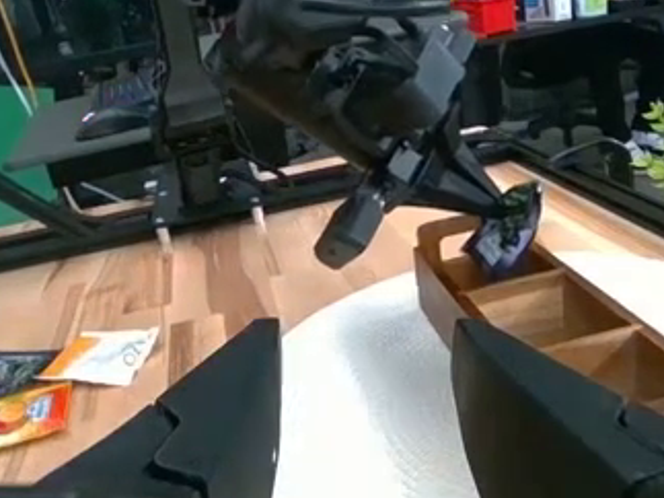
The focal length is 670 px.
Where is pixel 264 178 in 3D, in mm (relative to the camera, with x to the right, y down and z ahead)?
(-86, -90, 845)

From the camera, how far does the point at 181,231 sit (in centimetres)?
74.1

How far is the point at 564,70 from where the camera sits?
267.6 cm

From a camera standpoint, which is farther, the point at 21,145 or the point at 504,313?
the point at 21,145

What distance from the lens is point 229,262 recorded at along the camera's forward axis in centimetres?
64.5

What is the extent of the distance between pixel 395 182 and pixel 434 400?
0.132 m

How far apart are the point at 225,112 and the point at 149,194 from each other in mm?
237

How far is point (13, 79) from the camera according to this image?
10.296 ft

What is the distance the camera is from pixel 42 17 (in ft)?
10.710

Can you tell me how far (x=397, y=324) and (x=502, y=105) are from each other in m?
2.376

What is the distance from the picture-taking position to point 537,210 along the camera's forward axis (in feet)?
1.448

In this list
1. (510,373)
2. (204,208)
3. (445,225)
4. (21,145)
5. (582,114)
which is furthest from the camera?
(582,114)

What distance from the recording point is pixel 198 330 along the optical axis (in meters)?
0.528

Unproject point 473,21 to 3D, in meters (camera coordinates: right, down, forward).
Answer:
(0.482, -0.776, 2.271)

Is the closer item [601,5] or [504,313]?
[504,313]

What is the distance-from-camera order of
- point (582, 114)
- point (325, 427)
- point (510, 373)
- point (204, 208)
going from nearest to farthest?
point (510, 373), point (325, 427), point (204, 208), point (582, 114)

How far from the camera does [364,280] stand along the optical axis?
1.855 ft

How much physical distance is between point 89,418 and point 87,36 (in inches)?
129.74

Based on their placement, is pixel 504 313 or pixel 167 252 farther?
pixel 167 252

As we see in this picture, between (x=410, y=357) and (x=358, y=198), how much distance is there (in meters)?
0.117

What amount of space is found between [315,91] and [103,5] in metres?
3.304

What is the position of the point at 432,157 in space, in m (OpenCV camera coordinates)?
(0.063, -0.058, 0.420)

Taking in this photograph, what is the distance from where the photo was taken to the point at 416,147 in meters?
0.422
